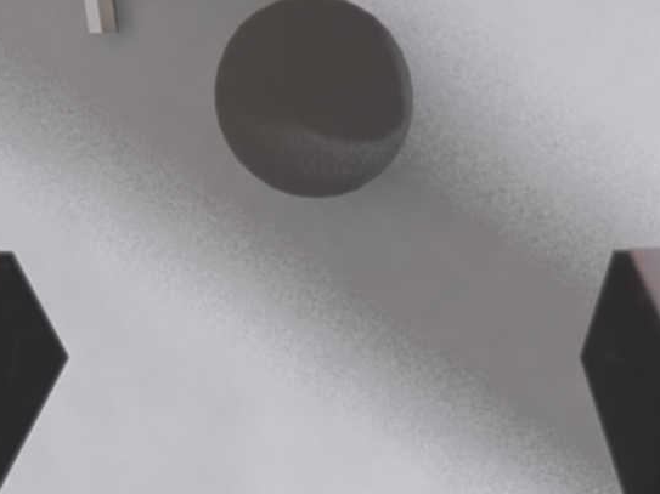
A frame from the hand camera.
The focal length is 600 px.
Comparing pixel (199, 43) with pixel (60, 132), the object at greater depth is pixel (60, 132).
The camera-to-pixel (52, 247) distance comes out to 20.1 centimeters.
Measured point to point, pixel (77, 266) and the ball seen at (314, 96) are 12.3 centimeters apart.
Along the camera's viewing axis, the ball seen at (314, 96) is 11.1 centimeters out.
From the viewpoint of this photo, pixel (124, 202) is 18.5 centimeters away.
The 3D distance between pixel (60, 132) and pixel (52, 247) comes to 3.8 centimeters.
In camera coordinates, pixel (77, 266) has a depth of 20.0 centimeters.
